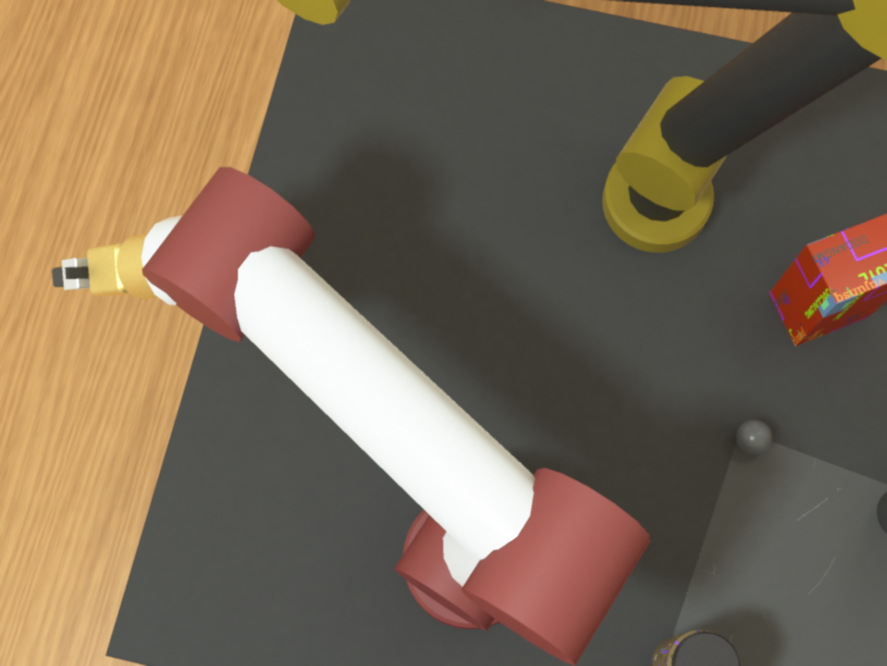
<question>Could you estimate how far the box at (834, 281) is from the camera?</question>
<answer>Approximately 1.29 metres</answer>
<question>How far away from the viewer does the ball at (754, 437) sit?</question>
<answer>Approximately 1.37 metres</answer>
<question>At what distance from the camera does point (783, 133) appear?</question>
<answer>Approximately 1.51 metres</answer>
<question>I need the actual distance from the box at (834, 281) to the ball at (754, 437), not the on-screen one.</question>
<answer>Approximately 0.19 metres</answer>
